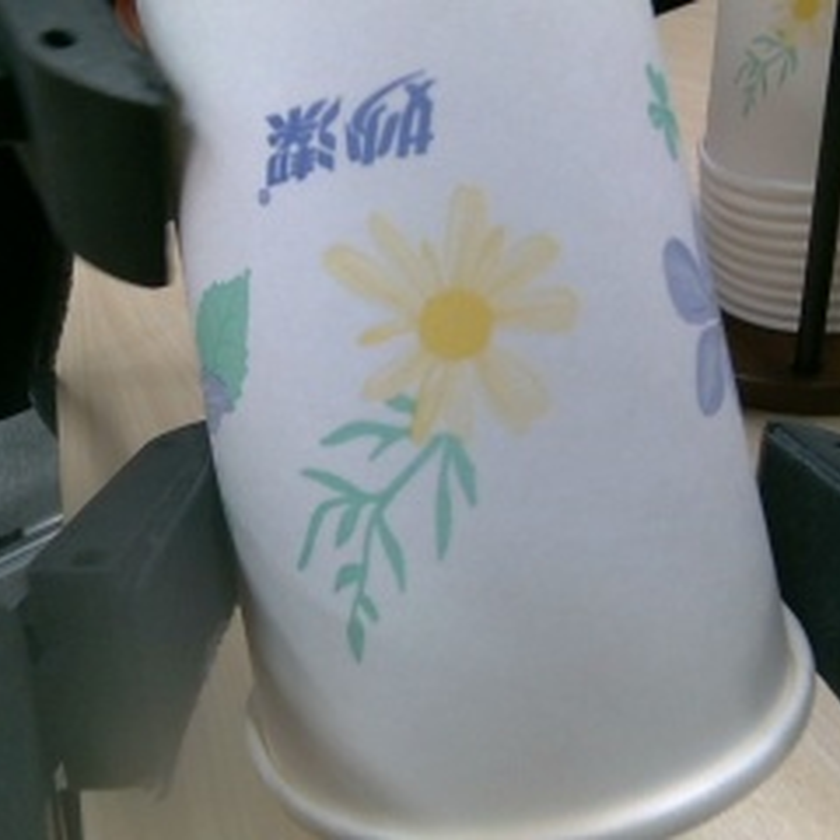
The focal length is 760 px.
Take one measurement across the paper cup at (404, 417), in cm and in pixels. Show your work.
Real span ≈ 4.4 cm
Opposite edges: (213, 446), (726, 371)
Apparent span = √((726 − 213)² + (446 − 371)²) = 518 px
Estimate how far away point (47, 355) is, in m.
0.338
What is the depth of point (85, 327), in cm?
36.5
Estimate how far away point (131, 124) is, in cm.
6.1
